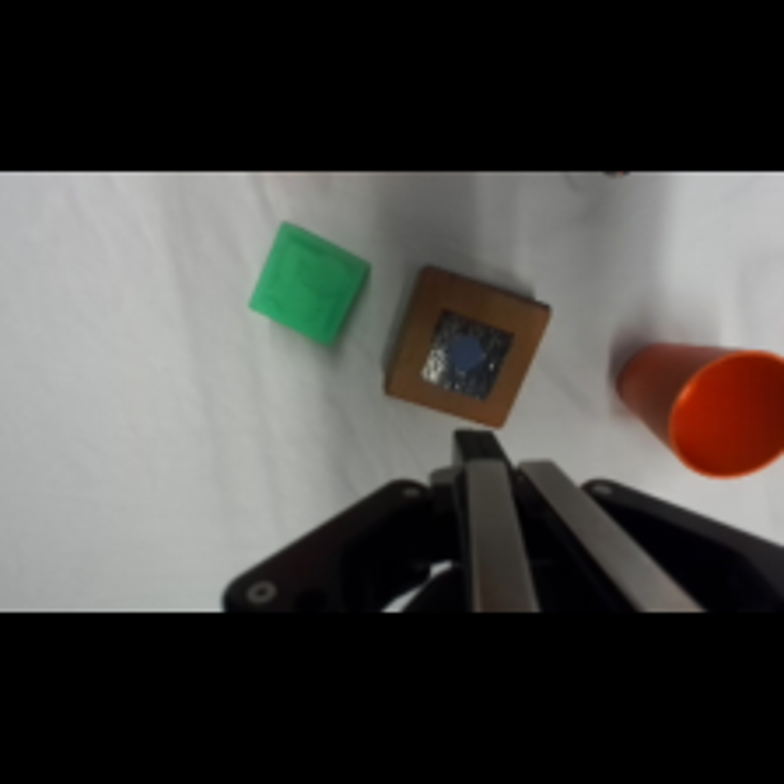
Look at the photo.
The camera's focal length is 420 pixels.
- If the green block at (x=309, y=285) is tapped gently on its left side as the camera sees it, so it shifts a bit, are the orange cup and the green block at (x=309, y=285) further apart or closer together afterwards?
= closer together
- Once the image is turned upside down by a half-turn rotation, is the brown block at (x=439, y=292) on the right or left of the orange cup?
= right
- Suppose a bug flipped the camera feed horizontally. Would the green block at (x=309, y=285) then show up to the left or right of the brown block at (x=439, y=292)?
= right
